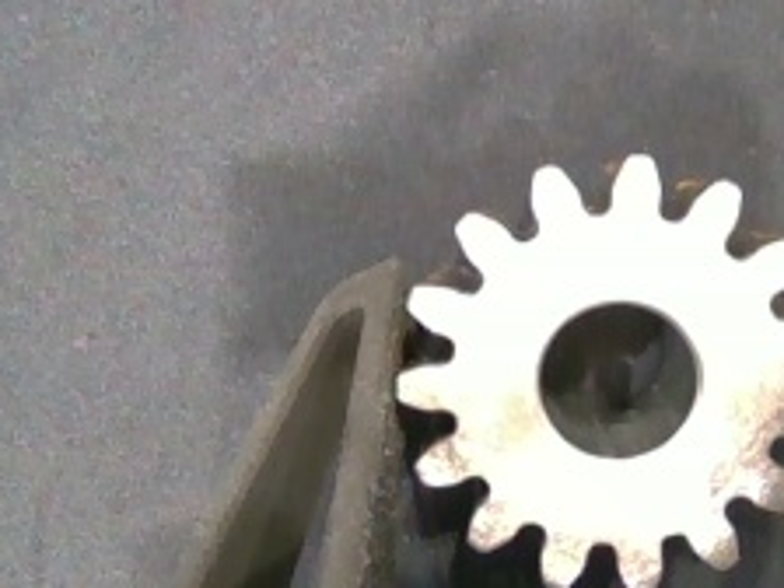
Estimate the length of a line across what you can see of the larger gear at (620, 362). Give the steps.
Physical size ≈ 3.8 cm
Edges: (605, 545), (638, 154)
Apparent size = √((638 - 605)² + (545 - 154)²) = 392 px
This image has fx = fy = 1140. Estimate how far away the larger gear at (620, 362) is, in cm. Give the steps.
Distance from the camera = focal length · physical size / apparent size = 1140 · 3.8 / 392 = 11.1 cm
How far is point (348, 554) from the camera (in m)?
0.082
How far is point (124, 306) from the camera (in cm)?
13.2
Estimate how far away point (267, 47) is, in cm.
12.9
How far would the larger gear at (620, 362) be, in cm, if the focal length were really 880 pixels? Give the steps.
Distance from the camera = focal length · physical size / apparent size = 880 · 3.8 / 392 = 8.5 cm
